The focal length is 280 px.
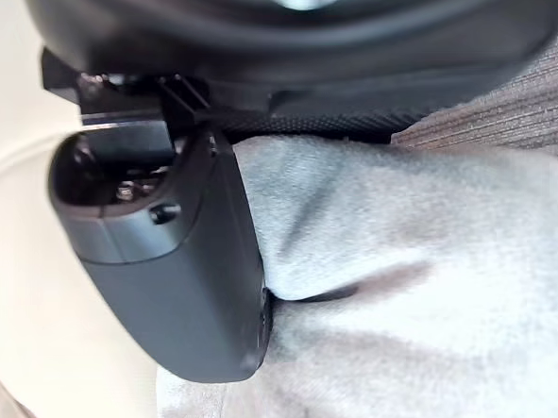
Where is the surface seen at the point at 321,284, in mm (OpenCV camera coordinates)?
(12, 22, 81)

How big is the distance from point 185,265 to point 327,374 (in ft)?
0.195

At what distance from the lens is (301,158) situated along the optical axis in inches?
3.10

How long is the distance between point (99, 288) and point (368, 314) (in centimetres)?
6.8

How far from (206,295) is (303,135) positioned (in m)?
0.048

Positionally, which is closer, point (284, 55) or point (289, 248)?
point (284, 55)

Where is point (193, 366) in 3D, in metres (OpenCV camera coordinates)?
(-0.023, 0.043, 0.079)

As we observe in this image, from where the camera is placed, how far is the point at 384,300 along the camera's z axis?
0.258ft

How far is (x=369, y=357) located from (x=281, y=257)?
0.040 metres

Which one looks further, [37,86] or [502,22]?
[37,86]

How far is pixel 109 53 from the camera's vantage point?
1.80 inches

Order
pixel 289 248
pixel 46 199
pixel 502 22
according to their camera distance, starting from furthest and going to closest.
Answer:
pixel 46 199
pixel 289 248
pixel 502 22

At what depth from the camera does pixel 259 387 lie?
0.097 meters

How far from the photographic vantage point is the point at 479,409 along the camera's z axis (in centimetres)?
8.2

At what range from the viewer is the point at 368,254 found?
7.5 centimetres

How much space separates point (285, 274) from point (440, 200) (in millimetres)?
51

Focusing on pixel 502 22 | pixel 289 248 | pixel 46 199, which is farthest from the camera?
pixel 46 199

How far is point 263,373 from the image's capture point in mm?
96

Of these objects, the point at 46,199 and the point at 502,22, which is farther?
the point at 46,199

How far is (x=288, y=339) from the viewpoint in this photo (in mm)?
92

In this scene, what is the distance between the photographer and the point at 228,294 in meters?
0.069

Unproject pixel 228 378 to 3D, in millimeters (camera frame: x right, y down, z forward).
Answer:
(-15, 49, 82)

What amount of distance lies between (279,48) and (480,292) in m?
0.086
